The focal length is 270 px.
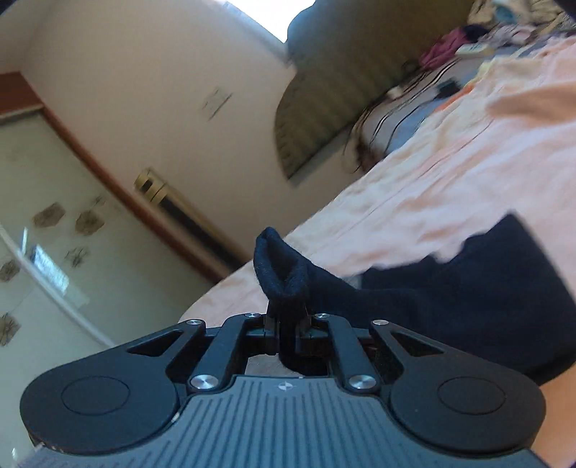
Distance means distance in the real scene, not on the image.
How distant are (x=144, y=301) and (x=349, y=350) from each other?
4.354ft

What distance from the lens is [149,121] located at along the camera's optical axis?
1203mm

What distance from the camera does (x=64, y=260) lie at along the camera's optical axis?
2.997 feet

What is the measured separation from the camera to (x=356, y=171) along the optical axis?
1.231 m

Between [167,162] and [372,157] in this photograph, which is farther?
[167,162]

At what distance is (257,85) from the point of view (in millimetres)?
1095

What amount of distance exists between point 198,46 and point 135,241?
109.5cm

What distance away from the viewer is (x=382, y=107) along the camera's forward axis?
0.849 m

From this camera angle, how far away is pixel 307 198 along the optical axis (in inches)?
52.32

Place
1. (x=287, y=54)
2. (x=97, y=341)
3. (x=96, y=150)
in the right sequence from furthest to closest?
1. (x=96, y=150)
2. (x=287, y=54)
3. (x=97, y=341)

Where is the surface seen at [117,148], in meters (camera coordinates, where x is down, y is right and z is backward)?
(-0.552, -0.989, -1.281)

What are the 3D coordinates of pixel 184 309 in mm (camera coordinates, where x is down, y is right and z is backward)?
(359, -545, -1333)

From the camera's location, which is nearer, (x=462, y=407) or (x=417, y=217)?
(x=462, y=407)

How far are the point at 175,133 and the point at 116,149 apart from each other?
1.404 ft

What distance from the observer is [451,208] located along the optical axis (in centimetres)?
24.3

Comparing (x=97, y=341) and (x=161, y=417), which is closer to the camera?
(x=161, y=417)

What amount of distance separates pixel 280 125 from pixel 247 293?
884 mm

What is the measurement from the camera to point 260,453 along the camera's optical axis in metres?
0.037

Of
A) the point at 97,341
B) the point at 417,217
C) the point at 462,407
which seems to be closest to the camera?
the point at 462,407

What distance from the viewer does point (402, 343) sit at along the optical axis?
0.080 metres

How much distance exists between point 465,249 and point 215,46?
1352 millimetres

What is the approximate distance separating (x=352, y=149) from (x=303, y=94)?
334 millimetres

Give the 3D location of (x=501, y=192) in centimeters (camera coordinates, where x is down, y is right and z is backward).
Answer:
(-4.8, 20.6, -19.3)
